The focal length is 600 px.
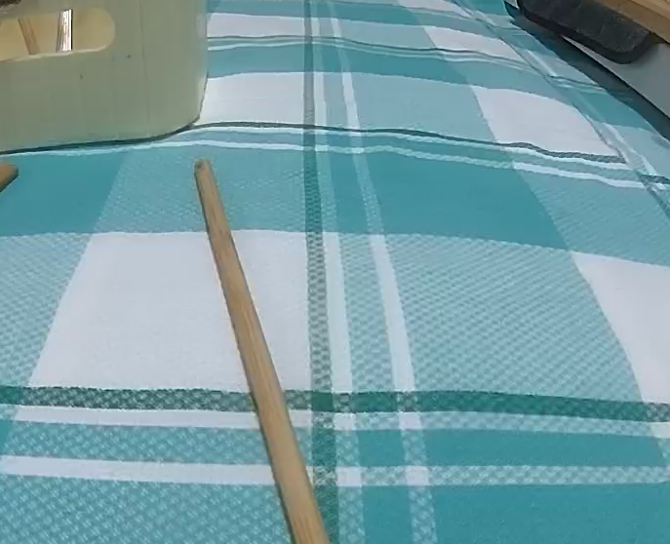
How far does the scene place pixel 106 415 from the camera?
0.454 ft

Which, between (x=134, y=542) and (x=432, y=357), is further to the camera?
(x=432, y=357)

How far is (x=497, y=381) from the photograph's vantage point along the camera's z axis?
16.1 cm

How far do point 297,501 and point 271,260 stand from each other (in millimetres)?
93

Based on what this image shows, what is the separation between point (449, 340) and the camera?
172 mm

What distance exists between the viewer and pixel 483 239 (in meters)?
0.219

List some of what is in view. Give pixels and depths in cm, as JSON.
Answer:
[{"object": "cream utensil holder", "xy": [49, 17], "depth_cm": 22.4}, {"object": "single chopstick", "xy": [295, 473], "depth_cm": 12.7}]

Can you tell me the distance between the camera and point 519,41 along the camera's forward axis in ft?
1.722

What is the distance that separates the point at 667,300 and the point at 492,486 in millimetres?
124

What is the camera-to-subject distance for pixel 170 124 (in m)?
0.271

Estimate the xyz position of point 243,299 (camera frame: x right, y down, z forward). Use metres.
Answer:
(-0.027, 0.008, 0.176)

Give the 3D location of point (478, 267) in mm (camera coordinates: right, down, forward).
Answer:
(50, -3, 205)

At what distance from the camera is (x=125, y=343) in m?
0.160

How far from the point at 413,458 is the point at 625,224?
0.172 m

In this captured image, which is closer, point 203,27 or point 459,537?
point 459,537

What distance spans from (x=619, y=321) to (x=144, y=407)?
0.510 feet

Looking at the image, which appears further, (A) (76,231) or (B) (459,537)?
(A) (76,231)

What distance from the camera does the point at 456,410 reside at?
0.151 meters
